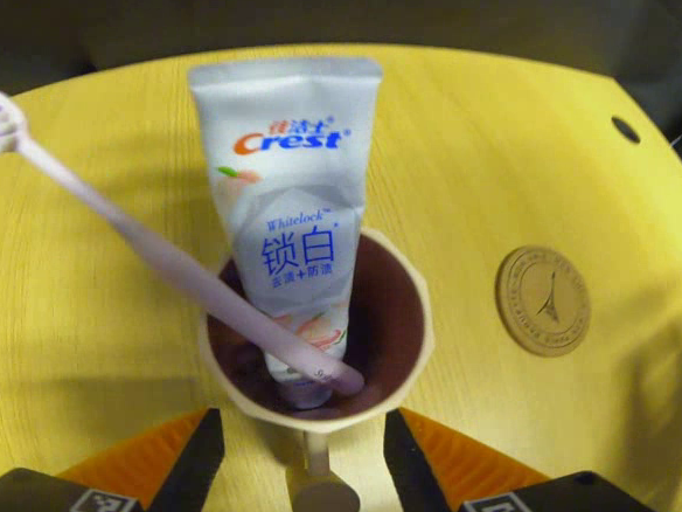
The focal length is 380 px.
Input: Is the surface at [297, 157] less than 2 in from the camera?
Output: No.
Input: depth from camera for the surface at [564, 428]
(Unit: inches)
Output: Around 8.0 in.
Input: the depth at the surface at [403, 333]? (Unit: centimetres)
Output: Around 12.8 cm.
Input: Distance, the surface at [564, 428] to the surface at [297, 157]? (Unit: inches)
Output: Around 10.4 in.
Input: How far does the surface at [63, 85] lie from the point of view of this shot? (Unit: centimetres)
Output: Around 24.2 cm.
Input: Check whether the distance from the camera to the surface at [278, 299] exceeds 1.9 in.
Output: Yes.
